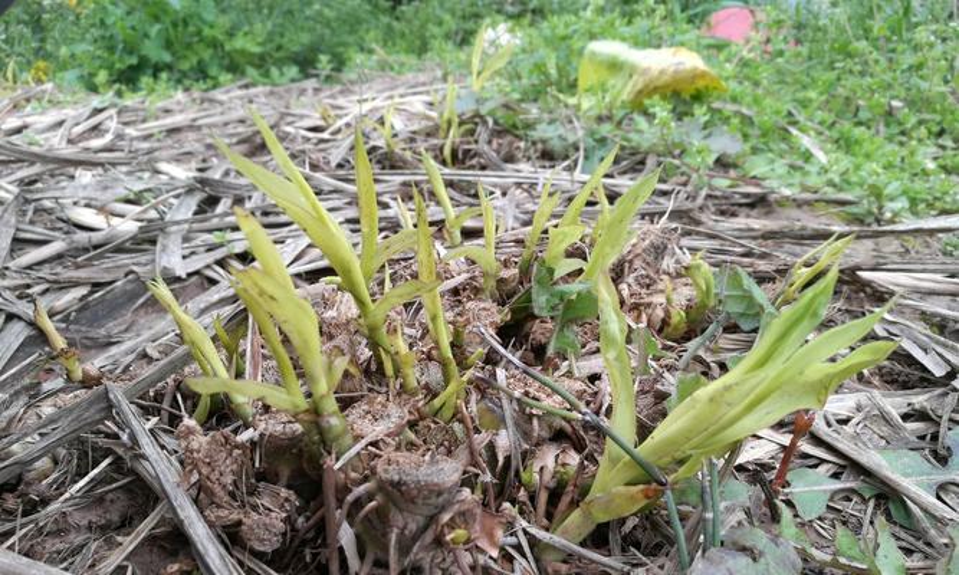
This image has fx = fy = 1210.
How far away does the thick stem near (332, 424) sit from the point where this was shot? Around 0.479 m.
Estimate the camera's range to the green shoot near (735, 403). 0.456 m from the camera.
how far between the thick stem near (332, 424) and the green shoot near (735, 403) My estimate is 0.156 m.
